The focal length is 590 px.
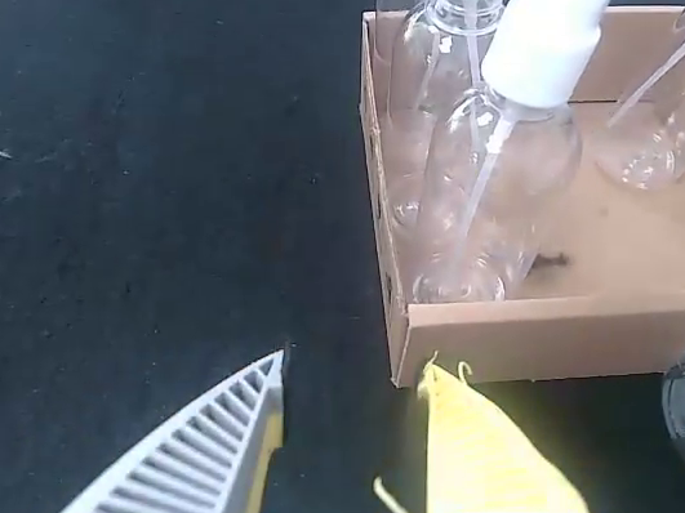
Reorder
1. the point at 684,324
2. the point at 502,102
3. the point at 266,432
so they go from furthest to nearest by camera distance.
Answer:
the point at 684,324 > the point at 502,102 > the point at 266,432

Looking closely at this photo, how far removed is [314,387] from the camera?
0.216m

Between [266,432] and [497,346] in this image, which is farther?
[497,346]

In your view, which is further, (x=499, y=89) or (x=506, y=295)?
(x=506, y=295)

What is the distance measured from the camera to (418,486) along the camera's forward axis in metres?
0.198

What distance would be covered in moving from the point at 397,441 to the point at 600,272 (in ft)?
0.362

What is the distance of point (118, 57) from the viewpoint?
316 millimetres

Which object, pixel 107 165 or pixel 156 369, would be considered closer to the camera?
pixel 156 369

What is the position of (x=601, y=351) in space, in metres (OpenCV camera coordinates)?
(0.086, 0.031, 0.195)

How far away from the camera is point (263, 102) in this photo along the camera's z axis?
0.298 meters

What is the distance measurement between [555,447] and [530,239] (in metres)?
0.077

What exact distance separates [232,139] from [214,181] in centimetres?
2.7

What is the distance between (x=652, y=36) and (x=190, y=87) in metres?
0.221

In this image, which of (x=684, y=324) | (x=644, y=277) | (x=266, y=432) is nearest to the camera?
(x=266, y=432)

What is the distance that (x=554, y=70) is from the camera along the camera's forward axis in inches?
4.93

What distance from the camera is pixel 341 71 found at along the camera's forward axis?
0.312 m

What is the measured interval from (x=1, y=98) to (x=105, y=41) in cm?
6.2

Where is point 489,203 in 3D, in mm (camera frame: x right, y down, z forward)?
(42, -15, 166)

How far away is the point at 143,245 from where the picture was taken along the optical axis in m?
0.249

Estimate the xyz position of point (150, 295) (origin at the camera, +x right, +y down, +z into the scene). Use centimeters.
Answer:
(-7.7, 1.6, 23.6)

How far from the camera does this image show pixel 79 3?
34.1 centimetres

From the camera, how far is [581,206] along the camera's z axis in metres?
0.259

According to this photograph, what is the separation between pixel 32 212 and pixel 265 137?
109 millimetres
